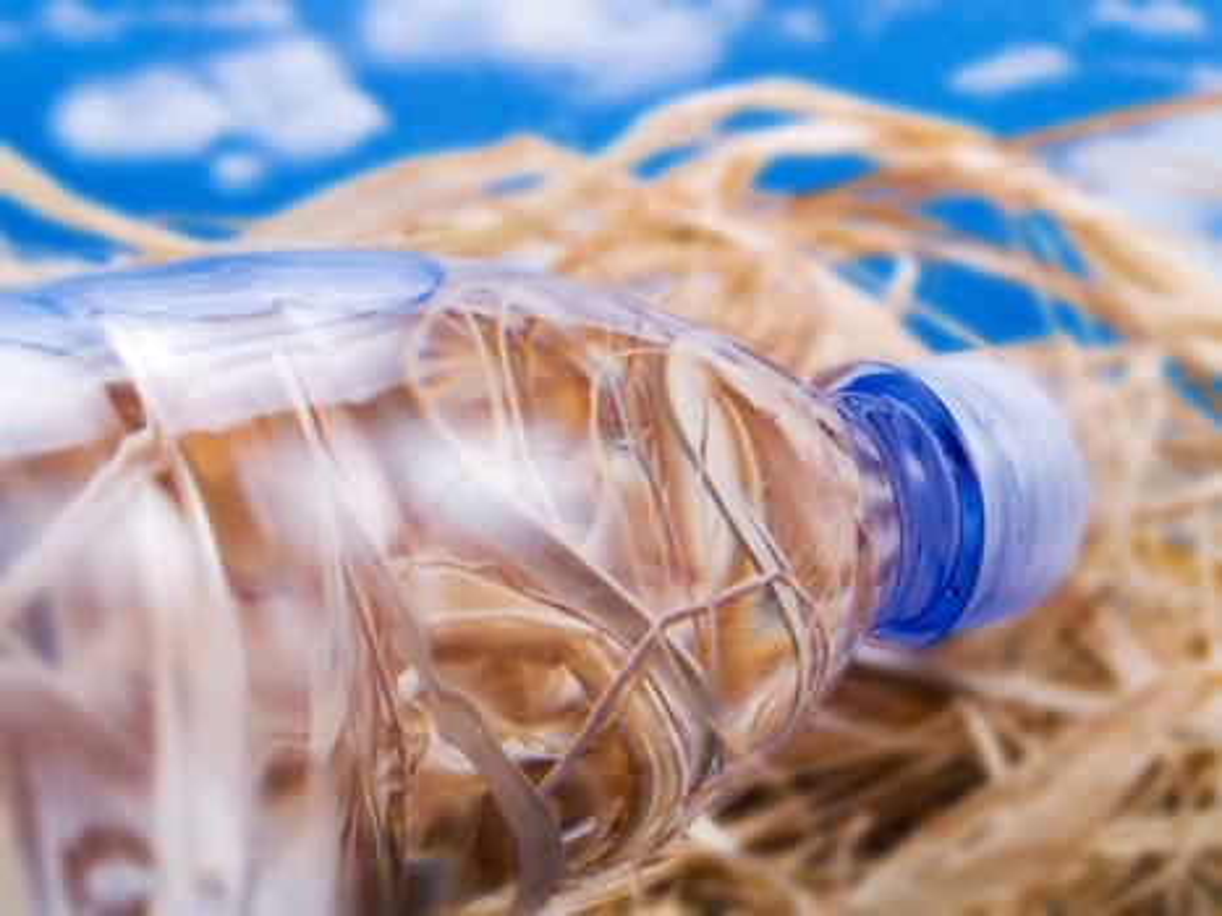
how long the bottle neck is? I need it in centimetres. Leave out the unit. 3.2
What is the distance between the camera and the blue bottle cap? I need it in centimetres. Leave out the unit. 26.4
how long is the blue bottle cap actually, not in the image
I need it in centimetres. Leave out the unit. 2.8
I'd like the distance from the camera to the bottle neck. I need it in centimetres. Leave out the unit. 27.3
